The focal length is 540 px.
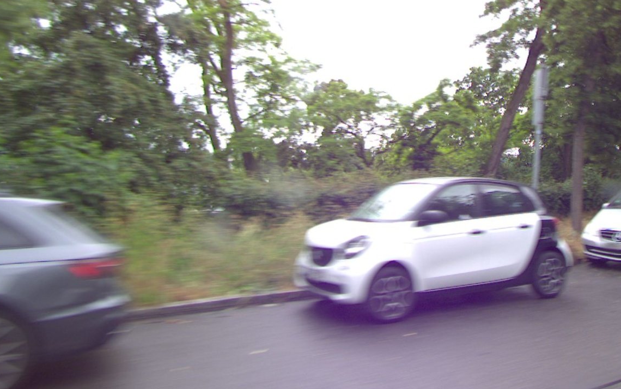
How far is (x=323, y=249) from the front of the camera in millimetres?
6107

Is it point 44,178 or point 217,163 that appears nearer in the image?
point 44,178

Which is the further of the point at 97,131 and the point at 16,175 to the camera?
the point at 97,131

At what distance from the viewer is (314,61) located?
18.6m

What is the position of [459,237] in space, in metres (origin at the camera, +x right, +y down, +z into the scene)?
(1.75, 0.49, 6.16)

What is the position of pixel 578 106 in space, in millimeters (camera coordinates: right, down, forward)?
(6218, -1960, 11753)

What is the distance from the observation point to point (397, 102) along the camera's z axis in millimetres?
17467

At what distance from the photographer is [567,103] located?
1179 cm

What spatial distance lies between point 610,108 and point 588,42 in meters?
1.70

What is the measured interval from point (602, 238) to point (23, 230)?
872 cm

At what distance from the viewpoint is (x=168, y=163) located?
12913mm

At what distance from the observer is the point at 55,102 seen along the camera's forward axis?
37.8 ft

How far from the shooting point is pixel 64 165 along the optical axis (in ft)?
34.4

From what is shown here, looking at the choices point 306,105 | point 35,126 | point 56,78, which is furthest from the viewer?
point 306,105

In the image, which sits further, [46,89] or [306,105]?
[306,105]

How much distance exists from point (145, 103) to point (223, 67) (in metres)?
4.80

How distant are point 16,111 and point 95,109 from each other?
2.28 m

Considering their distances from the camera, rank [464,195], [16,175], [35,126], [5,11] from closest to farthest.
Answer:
[464,195]
[5,11]
[16,175]
[35,126]

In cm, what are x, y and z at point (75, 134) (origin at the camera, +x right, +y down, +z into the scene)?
(-450, -114, 1096)

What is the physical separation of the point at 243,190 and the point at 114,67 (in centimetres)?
402

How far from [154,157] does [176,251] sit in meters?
5.63

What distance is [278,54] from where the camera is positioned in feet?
69.0

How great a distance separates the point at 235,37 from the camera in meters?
19.1
